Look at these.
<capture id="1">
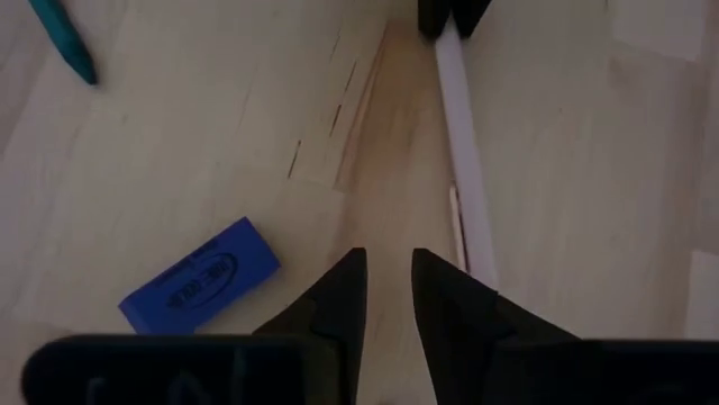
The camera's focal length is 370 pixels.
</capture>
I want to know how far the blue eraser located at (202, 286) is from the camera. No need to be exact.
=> The depth is 117 mm.
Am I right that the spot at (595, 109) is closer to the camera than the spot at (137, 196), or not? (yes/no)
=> no
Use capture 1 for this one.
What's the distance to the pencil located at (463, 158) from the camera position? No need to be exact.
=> I'd say 138 mm.
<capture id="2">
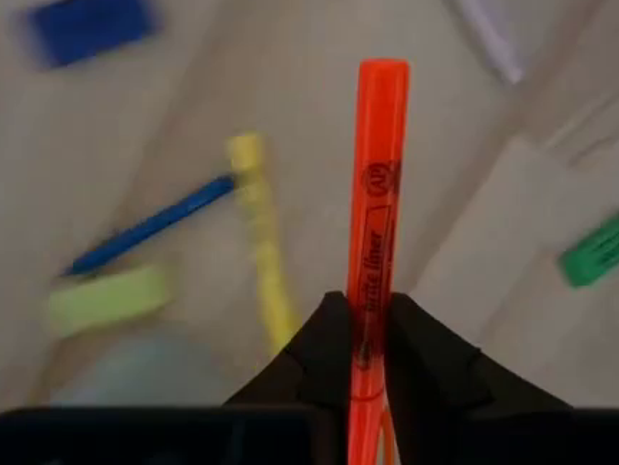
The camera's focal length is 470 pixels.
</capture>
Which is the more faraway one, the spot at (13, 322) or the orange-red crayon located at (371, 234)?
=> The spot at (13, 322), it's more distant.
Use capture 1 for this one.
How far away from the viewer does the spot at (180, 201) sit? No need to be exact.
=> I'd say 124 mm.
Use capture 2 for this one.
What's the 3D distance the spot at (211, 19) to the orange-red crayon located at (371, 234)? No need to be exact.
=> Straight line: 141 mm.
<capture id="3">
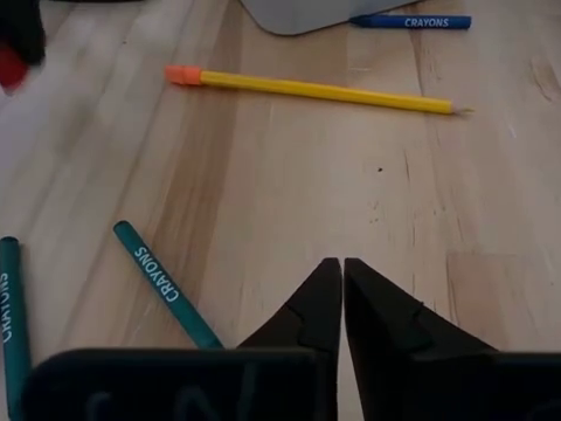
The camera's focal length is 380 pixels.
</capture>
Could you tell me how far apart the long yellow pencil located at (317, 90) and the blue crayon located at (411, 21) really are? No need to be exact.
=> That's roughly 104 mm.
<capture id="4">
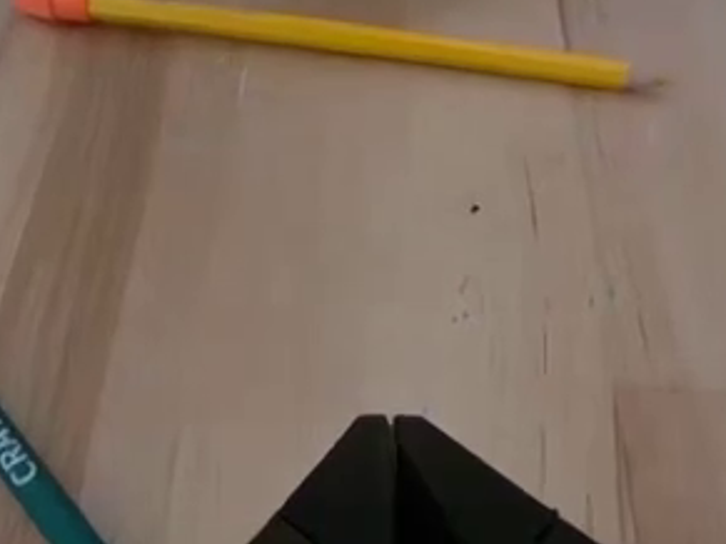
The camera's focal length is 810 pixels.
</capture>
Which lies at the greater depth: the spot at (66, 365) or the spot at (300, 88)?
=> Farther: the spot at (300, 88)
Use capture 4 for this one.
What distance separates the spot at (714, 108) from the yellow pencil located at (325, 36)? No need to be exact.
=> Roughly 111 mm in a straight line.
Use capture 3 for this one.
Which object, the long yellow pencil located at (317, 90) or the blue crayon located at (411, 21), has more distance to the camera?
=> The blue crayon sits farther back.
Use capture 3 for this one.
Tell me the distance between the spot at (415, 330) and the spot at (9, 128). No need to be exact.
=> It's about 256 mm.
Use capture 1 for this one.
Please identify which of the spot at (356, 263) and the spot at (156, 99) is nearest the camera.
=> The spot at (356, 263) is closer to the camera.
